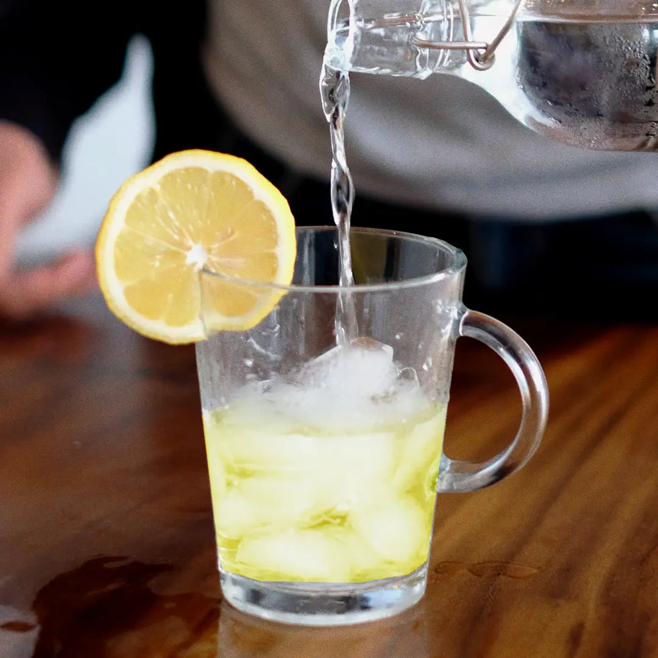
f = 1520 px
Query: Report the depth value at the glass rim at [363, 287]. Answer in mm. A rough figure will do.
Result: It's about 437 millimeters away.
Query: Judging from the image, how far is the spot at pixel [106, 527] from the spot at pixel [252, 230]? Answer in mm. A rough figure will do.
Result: About 115 millimeters.
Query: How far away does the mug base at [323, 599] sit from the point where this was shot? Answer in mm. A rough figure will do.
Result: Depth: 454 millimeters.
